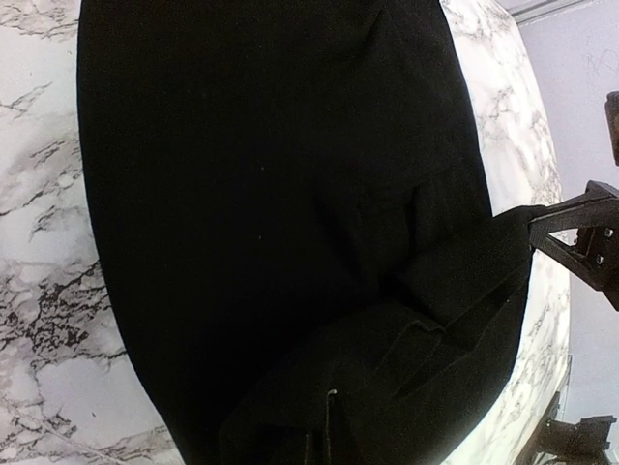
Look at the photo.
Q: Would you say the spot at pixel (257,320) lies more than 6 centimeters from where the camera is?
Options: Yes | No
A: Yes
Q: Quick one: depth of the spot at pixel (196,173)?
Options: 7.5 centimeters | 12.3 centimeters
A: 12.3 centimeters
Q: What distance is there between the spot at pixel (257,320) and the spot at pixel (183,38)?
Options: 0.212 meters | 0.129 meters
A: 0.129 meters
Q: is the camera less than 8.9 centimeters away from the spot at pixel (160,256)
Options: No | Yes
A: No
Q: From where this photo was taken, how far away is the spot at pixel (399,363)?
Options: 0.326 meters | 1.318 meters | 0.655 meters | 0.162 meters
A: 0.162 meters
